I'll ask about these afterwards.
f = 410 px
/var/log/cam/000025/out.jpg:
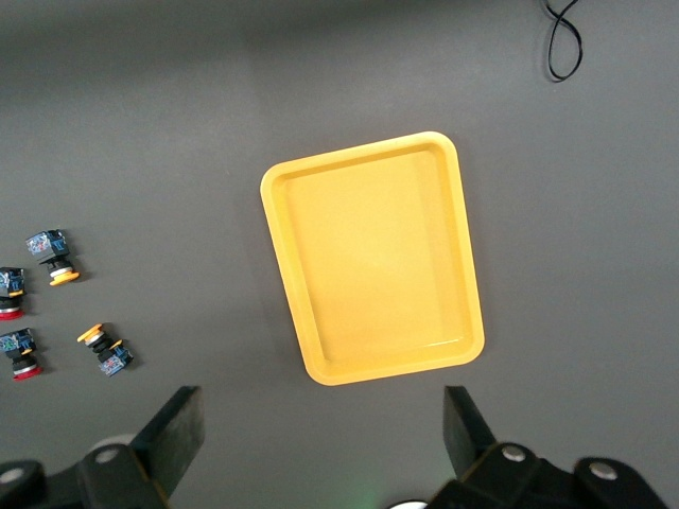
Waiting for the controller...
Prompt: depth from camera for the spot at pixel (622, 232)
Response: 0.572 m.

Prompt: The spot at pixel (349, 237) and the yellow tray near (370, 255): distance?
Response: 0.041 m.

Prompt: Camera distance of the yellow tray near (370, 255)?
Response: 0.598 m.

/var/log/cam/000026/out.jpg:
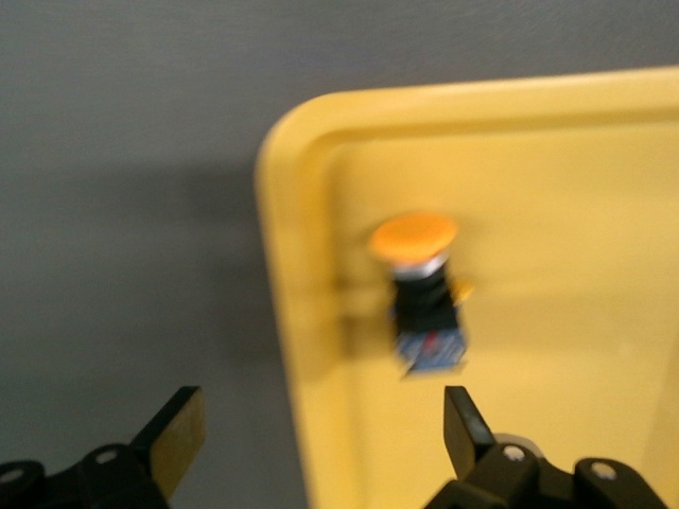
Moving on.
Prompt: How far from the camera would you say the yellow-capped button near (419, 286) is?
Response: 0.193 m.

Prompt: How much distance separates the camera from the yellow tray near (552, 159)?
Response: 0.193 m.

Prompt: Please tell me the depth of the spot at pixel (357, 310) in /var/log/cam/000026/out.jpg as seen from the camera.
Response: 0.233 m.

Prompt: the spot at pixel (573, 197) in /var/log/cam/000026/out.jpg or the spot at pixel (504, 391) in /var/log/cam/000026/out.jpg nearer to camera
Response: The spot at pixel (573, 197) in /var/log/cam/000026/out.jpg.

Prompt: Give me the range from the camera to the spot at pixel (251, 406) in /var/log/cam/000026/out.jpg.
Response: 0.274 m.

